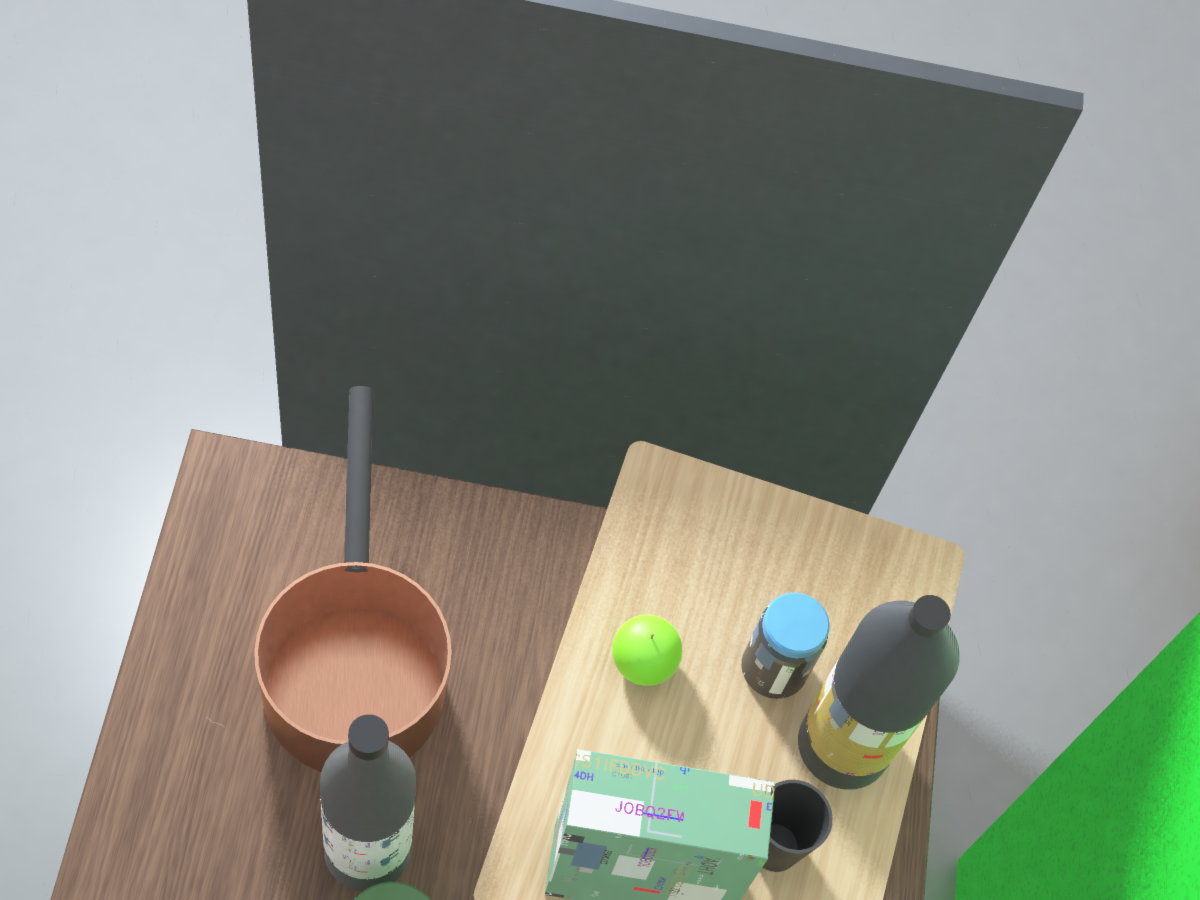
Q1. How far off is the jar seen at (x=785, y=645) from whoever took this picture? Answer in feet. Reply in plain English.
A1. The z-distance from the camera to the jar seen at (x=785, y=645) is 6 ft.

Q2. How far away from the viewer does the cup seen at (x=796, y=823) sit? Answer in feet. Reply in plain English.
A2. Relative to the camera, the cup seen at (x=796, y=823) sits at a depth of 6 ft.

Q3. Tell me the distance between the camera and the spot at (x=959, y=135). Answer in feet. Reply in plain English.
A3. The camera sees the spot at (x=959, y=135) at a depth of 6 ft.

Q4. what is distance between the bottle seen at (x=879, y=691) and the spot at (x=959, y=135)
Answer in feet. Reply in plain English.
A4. Straight-line distance, the bottle seen at (x=879, y=691) to the spot at (x=959, y=135): 2 ft.

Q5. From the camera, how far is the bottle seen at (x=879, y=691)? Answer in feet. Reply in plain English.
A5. The range from the camera to the bottle seen at (x=879, y=691) is 5 ft.

